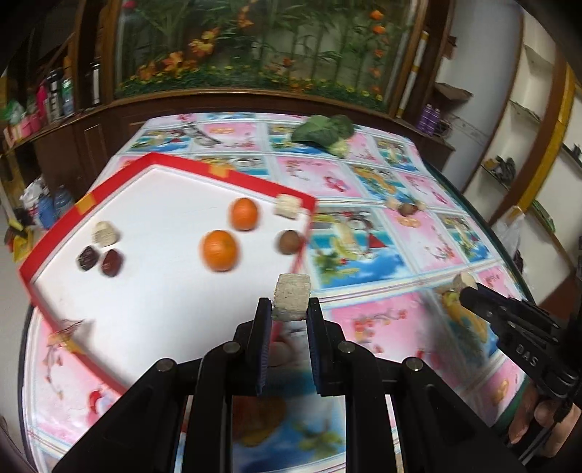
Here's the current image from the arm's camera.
**Question:** Can I get the width of the brown round fruit in centimetres? Leave out the unit.
**Answer:** 2.4

**Question:** Order the brown round fruit and the red-edged white tray by distance to the camera: which is closest?
**Answer:** red-edged white tray

